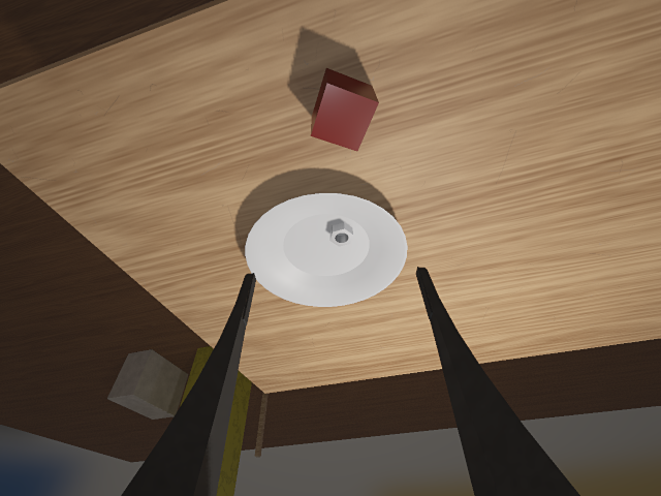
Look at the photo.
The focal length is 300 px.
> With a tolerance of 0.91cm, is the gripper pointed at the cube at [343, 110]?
no
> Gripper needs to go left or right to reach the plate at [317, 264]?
left
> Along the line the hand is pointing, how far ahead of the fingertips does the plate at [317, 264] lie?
14.0cm
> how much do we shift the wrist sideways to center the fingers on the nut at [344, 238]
right: 1.3cm
